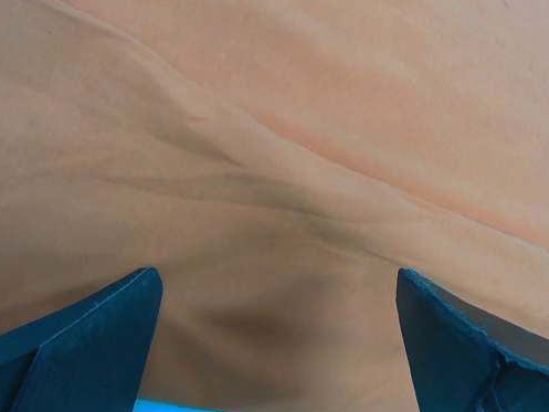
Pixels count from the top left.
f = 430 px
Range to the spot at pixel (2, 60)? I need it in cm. 14.4 centimetres
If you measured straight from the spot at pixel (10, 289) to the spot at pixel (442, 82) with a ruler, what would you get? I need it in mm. 201 millimetres
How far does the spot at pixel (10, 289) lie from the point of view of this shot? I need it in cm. 14.0 centimetres
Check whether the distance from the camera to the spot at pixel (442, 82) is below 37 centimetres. yes
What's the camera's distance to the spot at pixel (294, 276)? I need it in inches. 6.8 inches
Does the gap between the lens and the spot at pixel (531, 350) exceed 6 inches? no
